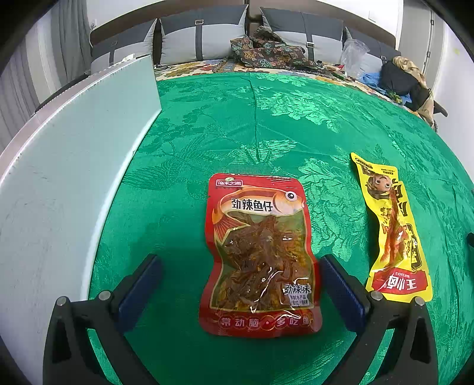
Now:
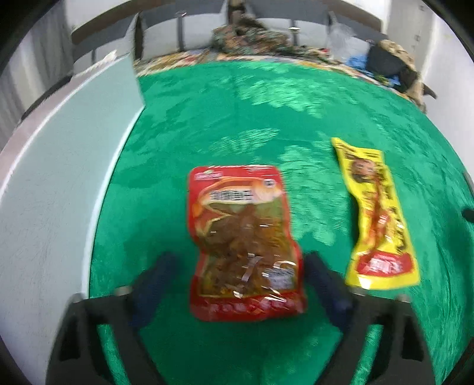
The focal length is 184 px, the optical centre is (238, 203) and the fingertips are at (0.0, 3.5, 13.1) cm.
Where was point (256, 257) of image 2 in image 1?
[275, 271]
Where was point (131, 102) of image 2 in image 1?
[148, 103]
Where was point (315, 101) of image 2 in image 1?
[332, 116]
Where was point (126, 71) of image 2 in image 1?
[145, 71]
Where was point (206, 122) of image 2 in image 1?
[224, 129]
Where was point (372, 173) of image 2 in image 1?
[389, 189]
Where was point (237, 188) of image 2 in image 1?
[257, 198]
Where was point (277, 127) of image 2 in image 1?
[296, 139]
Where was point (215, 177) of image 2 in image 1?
[236, 185]
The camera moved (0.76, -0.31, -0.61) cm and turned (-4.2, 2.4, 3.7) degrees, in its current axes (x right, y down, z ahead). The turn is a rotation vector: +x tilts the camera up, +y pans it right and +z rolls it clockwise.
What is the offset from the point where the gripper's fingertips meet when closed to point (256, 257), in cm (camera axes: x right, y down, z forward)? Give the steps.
Same point in image 1: (275, 271)
Lens distortion: small
With the camera's turn undone = (275, 271) rotated by (4.2, -2.4, -3.7) degrees = (270, 253)
Parallax in x = 270 − 256 = 14 px
Pixels from centre = 270 − 238 = 32 px
Depth = (focal length × move right − pixels from centre × move ahead) / parallax = (184 × 0.76 − 32 × (-0.61)) / 14 = (139.84 − (-19.52)) / 14 = 159.36 / 14 = 11.4 cm
Right of the camera = (x − centre x) × depth / focal length = (256 − 238) × 11.4 / 184 = 1.1 cm
Down from the camera = (y − centre y) × depth / focal length = (257 − 203) × 11.4 / 184 = 3.3 cm
From the fingertips = (right, down, depth) − fingertips = (1.1, 3.3, 11.4) − (0.0, 3.5, 13.1) = (1.1, -0.2, -1.7) cm
If I closed now, would that point be between the fingertips? yes
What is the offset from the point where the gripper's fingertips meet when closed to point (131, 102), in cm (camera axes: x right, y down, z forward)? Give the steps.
Same point in image 1: (148, 103)
Lens distortion: too large to triangulate
Estimated depth ≈ 19.1 cm
Right of the camera ≈ -14.8 cm
Down from the camera ≈ -13.9 cm
From the fingertips = (right, down, depth) − fingertips = (-14.8, -13.9, 19.1) − (0.0, 3.5, 13.1) = (-14.8, -17.4, 6.0) cm
If I closed now, would that point be between the fingertips? no
